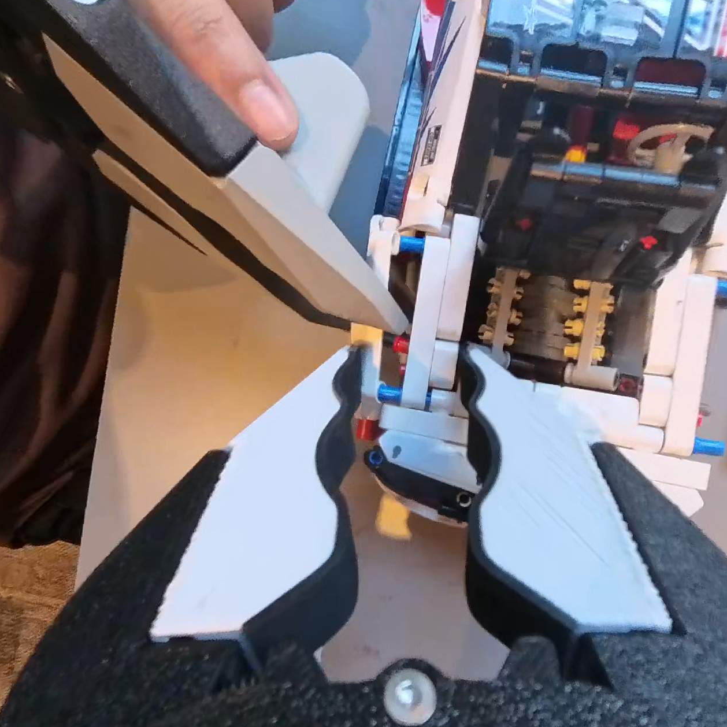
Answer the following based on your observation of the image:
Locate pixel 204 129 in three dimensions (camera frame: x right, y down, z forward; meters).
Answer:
(-0.033, -0.050, 0.110)

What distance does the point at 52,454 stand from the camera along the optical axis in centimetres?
28.5

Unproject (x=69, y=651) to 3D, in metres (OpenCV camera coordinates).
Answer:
(-0.037, 0.037, 0.061)

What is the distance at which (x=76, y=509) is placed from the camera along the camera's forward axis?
324 mm

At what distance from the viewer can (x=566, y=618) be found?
0.058 m

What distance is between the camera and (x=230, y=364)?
0.686 ft

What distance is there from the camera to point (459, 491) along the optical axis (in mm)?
142

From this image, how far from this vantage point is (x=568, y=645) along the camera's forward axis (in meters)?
0.057

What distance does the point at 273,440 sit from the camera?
3.86 inches

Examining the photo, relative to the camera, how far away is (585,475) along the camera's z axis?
8.2 cm

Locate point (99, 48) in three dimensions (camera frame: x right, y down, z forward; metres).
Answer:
(-0.048, -0.058, 0.098)

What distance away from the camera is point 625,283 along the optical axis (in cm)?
13.7
